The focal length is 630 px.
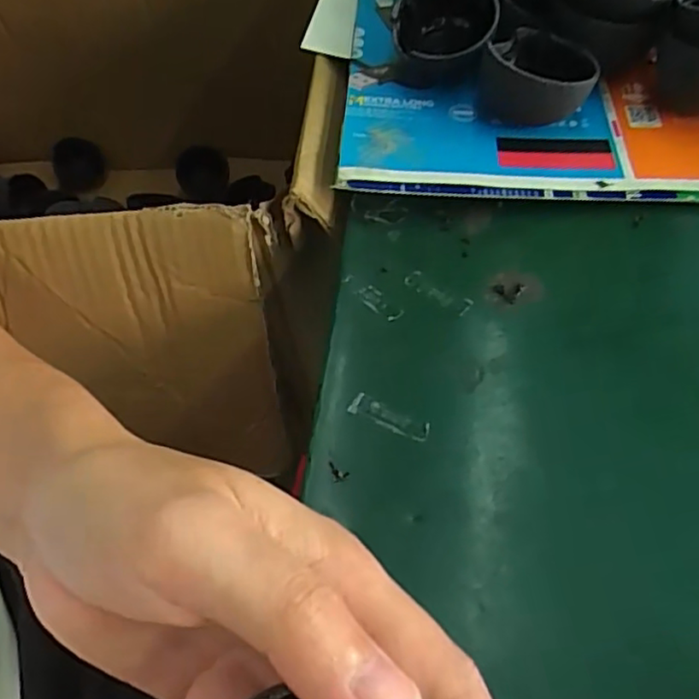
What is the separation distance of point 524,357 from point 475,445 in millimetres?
48

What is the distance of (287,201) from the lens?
32.4 centimetres

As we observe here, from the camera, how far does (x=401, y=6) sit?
362mm

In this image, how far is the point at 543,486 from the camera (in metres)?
0.246

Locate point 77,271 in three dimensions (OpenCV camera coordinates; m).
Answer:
(-0.148, -0.043, 0.343)

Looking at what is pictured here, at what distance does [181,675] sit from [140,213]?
0.744 feet

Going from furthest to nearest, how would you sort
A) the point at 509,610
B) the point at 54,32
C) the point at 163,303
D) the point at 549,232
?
the point at 54,32, the point at 163,303, the point at 549,232, the point at 509,610

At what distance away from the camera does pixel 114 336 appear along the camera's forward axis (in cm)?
36.7

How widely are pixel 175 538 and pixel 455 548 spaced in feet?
0.428

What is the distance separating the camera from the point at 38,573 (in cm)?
17.6

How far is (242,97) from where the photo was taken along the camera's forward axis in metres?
0.650

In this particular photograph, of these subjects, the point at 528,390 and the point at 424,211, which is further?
the point at 424,211

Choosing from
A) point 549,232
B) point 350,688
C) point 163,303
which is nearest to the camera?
point 350,688

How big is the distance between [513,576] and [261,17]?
1.749 ft

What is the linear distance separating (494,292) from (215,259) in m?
0.144

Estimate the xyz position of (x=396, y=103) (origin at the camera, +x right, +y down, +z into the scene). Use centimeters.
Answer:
(2.7, -14.1, 36.2)

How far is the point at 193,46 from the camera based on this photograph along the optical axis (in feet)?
2.050

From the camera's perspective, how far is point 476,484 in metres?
0.248

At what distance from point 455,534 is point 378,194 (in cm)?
17.8

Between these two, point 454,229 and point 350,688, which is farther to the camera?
point 454,229

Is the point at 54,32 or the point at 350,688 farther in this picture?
the point at 54,32

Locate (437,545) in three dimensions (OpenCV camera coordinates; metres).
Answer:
(0.033, 0.074, 0.238)

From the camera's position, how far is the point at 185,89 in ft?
2.196
